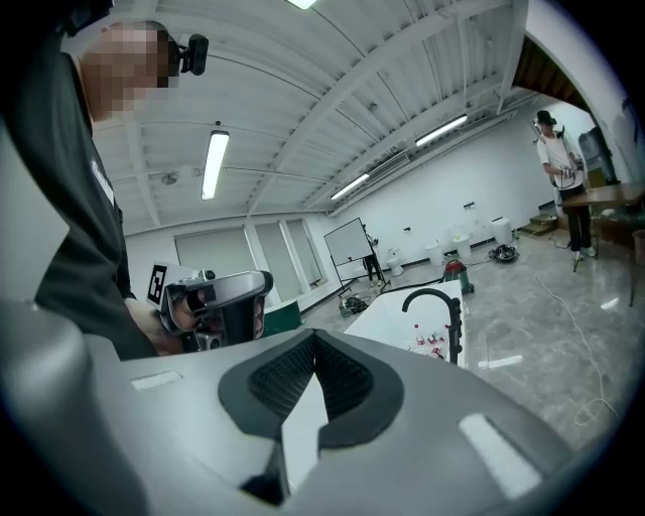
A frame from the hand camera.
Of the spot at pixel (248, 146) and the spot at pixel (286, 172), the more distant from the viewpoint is the spot at pixel (286, 172).
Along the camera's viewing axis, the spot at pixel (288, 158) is two hundred sixteen centimetres out.
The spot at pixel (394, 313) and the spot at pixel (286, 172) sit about two hundred ninety-eight centimetres from each other.
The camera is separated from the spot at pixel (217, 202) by two hundred seventy-three centimetres.
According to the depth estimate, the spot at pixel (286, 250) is four hundred twenty-five centimetres from the camera.
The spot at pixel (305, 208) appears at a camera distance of four hundred fifty-one centimetres.
